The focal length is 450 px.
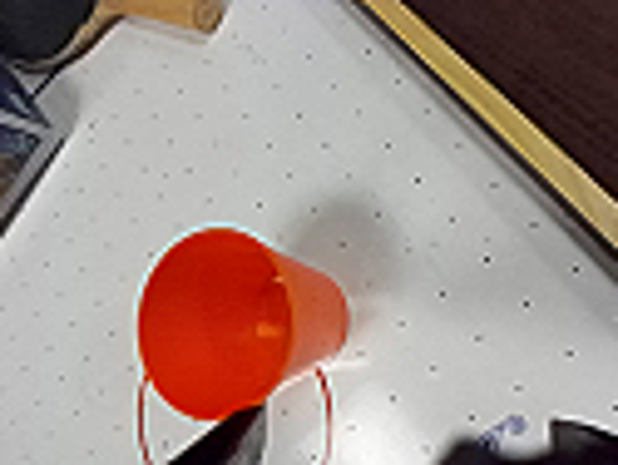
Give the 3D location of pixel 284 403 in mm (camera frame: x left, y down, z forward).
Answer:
(13, 90, 237)

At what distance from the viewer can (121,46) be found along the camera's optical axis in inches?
13.17

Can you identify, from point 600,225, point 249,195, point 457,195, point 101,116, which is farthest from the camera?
point 101,116

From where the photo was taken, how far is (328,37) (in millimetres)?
260

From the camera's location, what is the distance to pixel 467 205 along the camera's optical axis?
0.212m

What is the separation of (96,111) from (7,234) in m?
0.118

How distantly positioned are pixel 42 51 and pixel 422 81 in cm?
29.6

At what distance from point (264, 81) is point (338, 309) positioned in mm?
149

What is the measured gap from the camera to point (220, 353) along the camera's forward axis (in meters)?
0.218

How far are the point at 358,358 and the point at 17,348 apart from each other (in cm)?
25.4

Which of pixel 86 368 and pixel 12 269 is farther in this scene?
pixel 12 269

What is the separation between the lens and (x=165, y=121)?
30.5 centimetres

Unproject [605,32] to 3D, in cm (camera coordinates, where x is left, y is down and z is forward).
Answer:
(-62.7, -42.4, 90.0)

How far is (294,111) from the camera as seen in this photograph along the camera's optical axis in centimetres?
26.3

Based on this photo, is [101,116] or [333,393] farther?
[101,116]

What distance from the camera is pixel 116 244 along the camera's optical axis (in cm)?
30.6

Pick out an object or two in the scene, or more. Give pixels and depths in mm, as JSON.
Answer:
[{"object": "orange bowl", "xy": [239, 319], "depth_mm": 241}]

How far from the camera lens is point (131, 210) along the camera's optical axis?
305 mm
